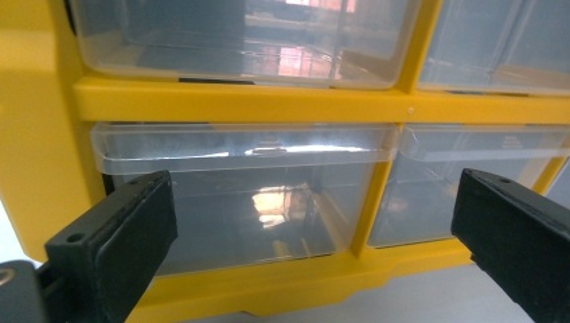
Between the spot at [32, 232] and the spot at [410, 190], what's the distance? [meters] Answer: 0.166m
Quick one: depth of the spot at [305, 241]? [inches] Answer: 6.1in
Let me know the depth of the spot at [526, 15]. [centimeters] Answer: 12.5cm
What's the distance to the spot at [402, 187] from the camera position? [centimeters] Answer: 15.7cm
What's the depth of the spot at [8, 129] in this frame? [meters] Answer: 0.081m
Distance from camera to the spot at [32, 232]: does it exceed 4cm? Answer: yes
